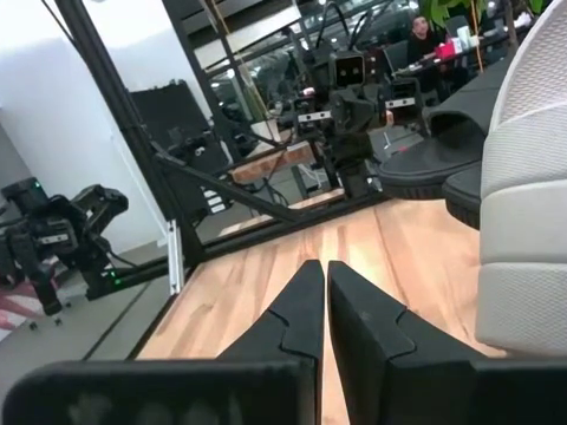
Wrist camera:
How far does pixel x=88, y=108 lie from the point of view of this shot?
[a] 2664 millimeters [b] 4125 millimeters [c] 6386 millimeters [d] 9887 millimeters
b

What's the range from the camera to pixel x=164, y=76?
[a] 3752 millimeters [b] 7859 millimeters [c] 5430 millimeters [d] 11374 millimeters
a

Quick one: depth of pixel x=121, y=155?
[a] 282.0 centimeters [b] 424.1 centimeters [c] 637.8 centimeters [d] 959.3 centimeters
b

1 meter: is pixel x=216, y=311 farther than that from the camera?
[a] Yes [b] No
b

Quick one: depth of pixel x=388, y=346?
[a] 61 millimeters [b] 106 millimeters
a

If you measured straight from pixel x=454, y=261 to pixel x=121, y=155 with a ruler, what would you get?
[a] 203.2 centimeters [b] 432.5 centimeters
b

